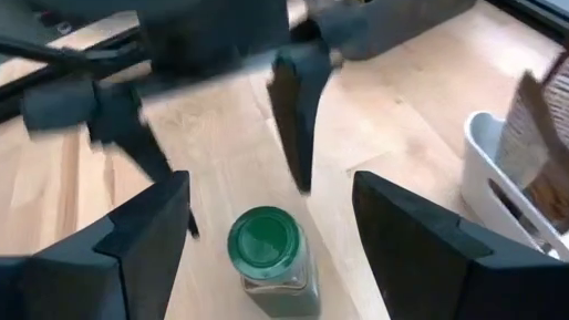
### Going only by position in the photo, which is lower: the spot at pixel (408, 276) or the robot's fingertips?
the spot at pixel (408, 276)

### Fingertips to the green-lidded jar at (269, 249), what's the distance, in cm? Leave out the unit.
11.3

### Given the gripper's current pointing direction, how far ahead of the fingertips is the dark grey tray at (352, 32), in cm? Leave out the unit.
10.2

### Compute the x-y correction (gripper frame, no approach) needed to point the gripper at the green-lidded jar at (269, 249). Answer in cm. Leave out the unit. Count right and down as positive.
0.7, 8.6

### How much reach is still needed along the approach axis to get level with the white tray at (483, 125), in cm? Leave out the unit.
14.0

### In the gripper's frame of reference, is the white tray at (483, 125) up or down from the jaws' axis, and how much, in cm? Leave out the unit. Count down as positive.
3.6

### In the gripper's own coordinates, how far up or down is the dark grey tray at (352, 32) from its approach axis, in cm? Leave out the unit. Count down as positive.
-3.2

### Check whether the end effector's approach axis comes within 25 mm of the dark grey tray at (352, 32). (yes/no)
no

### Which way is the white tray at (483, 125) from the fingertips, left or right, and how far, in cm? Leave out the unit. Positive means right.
16.3

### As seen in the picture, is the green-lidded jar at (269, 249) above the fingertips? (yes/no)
no

